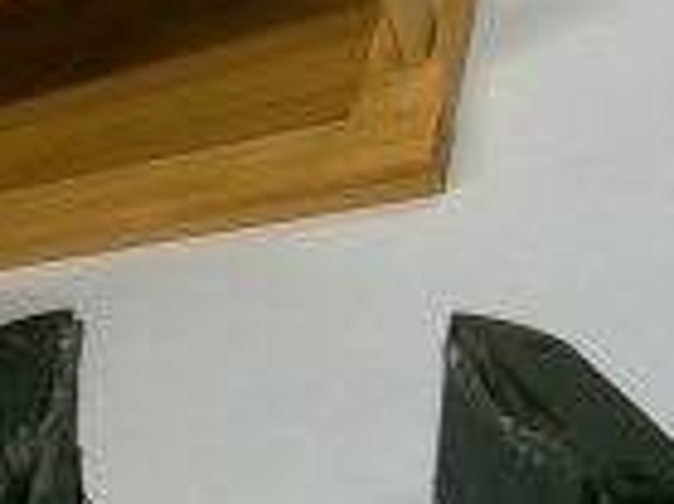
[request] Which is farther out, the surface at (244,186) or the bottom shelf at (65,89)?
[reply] the bottom shelf at (65,89)
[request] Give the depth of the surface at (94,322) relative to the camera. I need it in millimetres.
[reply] 226 millimetres
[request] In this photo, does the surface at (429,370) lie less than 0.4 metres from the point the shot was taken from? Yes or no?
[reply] yes
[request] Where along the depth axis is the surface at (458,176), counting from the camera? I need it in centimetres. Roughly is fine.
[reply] 22 centimetres
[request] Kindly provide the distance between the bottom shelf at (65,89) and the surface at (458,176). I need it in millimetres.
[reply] 147 millimetres
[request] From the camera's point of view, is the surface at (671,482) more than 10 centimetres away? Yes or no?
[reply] no
